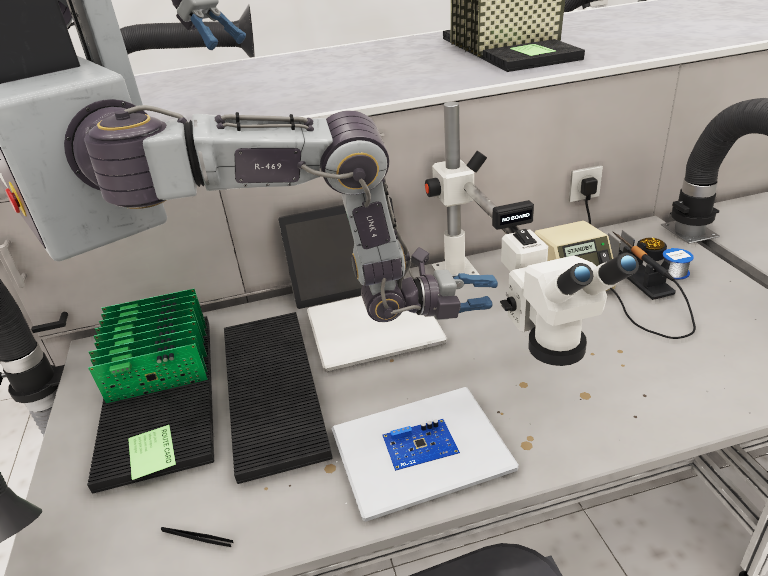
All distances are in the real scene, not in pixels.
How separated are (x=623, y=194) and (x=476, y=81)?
0.52m

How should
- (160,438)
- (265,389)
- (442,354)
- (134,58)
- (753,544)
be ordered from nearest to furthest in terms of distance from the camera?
(160,438) → (265,389) → (442,354) → (753,544) → (134,58)

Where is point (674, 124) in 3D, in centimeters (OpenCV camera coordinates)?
(72.5, -40.8, 150.1)

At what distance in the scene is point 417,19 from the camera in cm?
333.0

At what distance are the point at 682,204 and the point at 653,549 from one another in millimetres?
915

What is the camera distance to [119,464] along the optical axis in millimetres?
1009

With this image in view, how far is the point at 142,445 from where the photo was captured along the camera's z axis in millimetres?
1040

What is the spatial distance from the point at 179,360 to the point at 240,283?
320mm

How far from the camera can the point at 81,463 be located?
1.05 meters

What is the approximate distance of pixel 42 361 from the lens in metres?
1.23

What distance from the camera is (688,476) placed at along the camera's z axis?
1.79 metres

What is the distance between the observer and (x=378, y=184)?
79.5 cm

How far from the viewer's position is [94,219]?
78.4 centimetres

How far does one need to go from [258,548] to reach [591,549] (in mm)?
1101

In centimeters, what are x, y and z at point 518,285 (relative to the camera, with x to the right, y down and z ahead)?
(22.4, -0.4, 100.1)

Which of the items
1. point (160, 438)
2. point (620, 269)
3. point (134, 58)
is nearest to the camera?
point (620, 269)

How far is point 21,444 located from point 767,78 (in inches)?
101.24

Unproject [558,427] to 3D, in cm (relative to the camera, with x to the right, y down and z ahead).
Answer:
(29.8, 23.8, 102.7)

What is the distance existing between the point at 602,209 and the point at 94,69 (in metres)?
1.25

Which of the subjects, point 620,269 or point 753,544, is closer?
point 620,269

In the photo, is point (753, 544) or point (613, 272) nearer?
point (613, 272)

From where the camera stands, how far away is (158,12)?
2.99 metres
